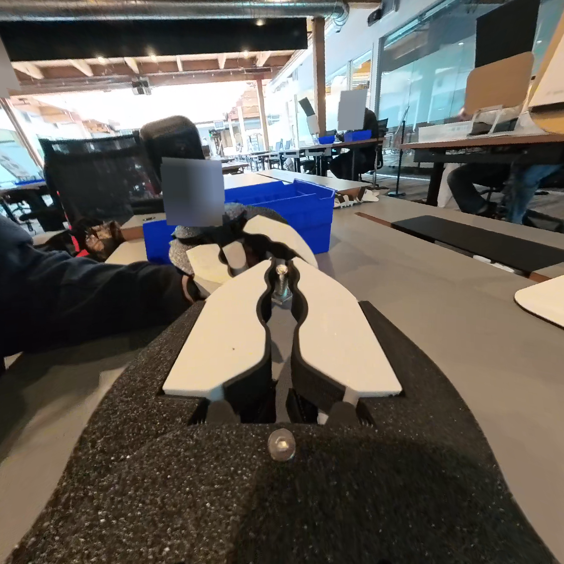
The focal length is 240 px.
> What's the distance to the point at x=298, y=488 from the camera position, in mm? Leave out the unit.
43
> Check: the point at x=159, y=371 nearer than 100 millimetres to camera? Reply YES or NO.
YES.
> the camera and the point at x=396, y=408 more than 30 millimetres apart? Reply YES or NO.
YES.
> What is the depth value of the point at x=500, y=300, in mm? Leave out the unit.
254
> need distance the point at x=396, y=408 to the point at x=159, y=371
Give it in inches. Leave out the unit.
2.5
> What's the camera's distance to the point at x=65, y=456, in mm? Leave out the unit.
164
